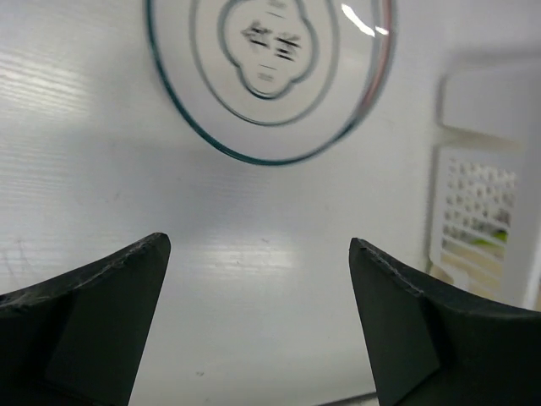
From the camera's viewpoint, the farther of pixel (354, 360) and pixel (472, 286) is pixel (354, 360).
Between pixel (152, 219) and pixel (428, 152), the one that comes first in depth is pixel (152, 219).
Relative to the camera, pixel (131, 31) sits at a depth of 23 cm.
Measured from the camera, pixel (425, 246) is 45 cm away.
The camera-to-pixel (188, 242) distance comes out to 30 cm.
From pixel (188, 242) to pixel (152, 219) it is 4 cm.
